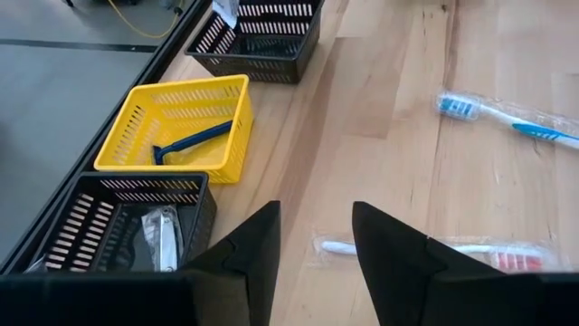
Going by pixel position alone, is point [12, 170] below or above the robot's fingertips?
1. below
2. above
2.
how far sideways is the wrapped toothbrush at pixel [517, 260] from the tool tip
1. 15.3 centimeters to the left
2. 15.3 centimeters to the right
2.
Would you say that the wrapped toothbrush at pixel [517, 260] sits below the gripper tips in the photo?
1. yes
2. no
1.
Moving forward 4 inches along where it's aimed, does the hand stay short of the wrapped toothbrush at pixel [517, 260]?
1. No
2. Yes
1.
